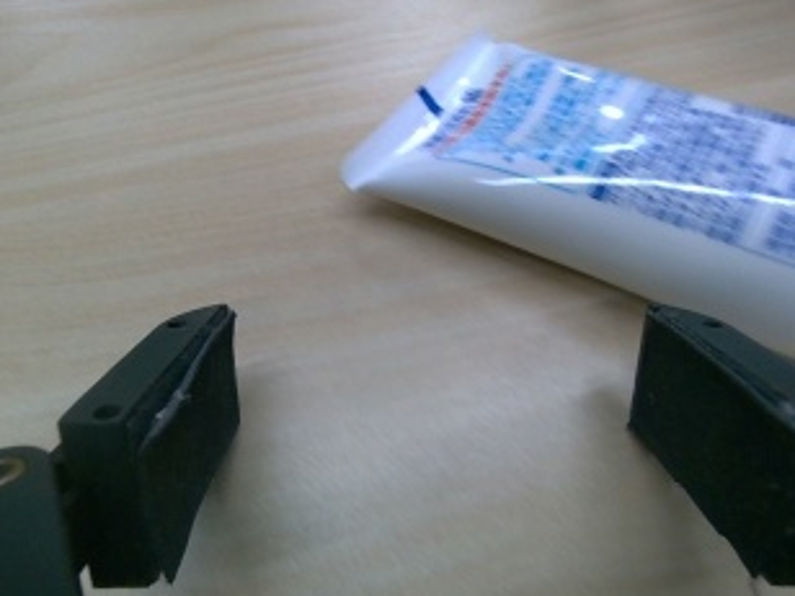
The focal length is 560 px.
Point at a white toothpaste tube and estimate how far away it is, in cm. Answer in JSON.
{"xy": [744, 212], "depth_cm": 9.6}
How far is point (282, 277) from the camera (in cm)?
12.4
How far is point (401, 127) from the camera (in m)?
0.126
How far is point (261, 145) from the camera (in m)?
0.142
